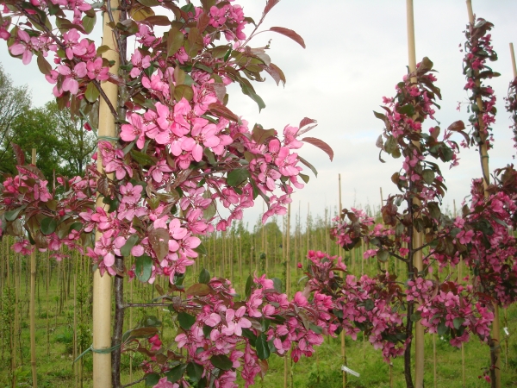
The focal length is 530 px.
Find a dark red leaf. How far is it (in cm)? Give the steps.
Pixel: (289, 34)
Endpoints: (271, 27), (304, 42)
Size in pixels = sqrt((304 - 271)^2 + (42 - 27)^2) = 36 px
Real size ≈ 6.5 cm
Distance from the camera = focal length * real size / size in pixels = 530 * 6.5 / 36 = 95.7 cm
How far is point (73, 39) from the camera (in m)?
0.886
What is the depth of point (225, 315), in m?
0.938
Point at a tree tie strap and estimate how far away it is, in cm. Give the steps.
Pixel: (96, 351)
Endpoints: (73, 360), (120, 346)
Size in pixels = sqrt((120 - 73)^2 + (360 - 346)^2) = 49 px
Real size ≈ 8.9 cm
Distance from the camera = focal length * real size / size in pixels = 530 * 8.9 / 49 = 96.3 cm
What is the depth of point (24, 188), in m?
0.929
